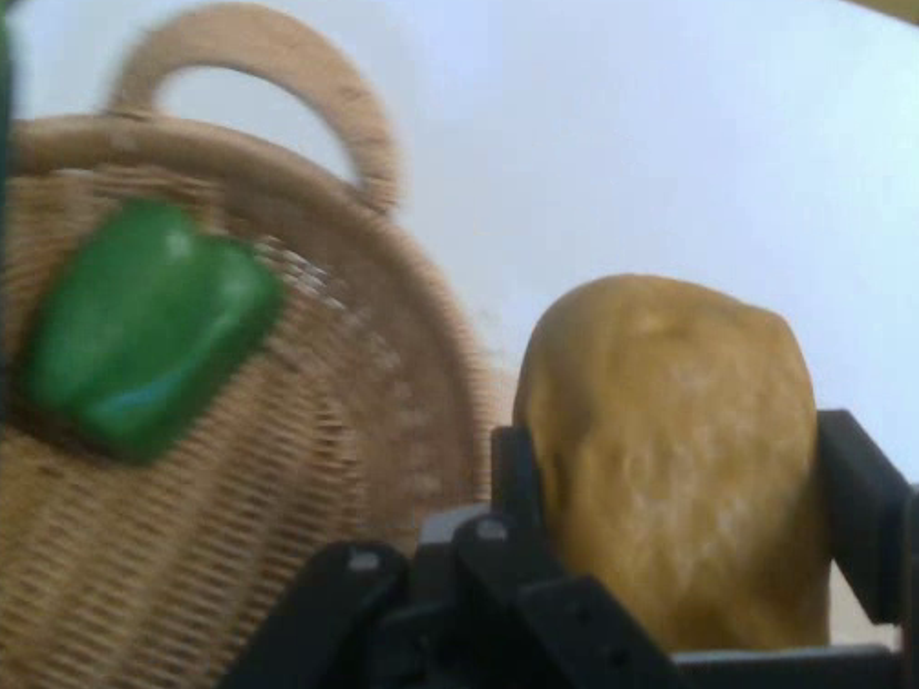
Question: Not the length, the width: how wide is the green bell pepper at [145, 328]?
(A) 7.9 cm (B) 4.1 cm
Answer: (A) 7.9 cm

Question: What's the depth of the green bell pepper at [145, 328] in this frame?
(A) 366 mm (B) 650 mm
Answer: (A) 366 mm

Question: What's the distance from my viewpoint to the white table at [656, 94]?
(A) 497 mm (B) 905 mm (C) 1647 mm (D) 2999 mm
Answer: (A) 497 mm

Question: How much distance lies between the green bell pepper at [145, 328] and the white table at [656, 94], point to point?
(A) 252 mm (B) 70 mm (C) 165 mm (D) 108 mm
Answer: (A) 252 mm

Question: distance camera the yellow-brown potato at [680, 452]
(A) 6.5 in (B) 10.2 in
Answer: (A) 6.5 in

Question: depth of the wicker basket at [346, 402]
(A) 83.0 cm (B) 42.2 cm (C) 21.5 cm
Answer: (B) 42.2 cm

